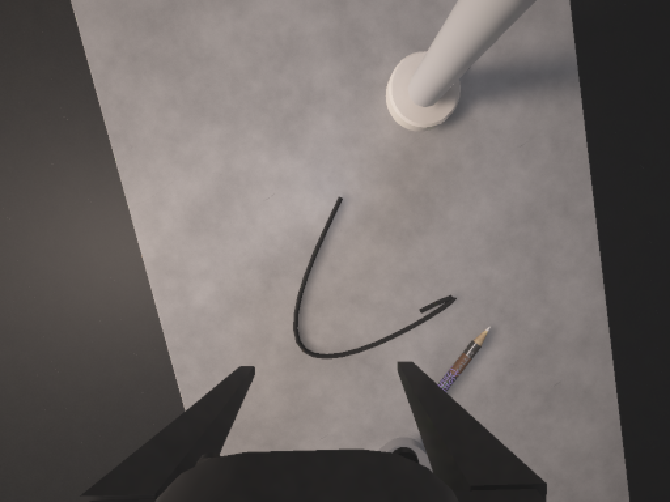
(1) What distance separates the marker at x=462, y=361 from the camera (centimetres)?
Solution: 40.4
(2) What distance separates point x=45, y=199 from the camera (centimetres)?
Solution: 106.5
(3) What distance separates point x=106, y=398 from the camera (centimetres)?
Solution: 114.2
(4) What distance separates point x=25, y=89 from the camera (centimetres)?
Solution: 102.8
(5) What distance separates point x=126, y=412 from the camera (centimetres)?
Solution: 115.1
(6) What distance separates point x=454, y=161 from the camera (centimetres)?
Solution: 39.1
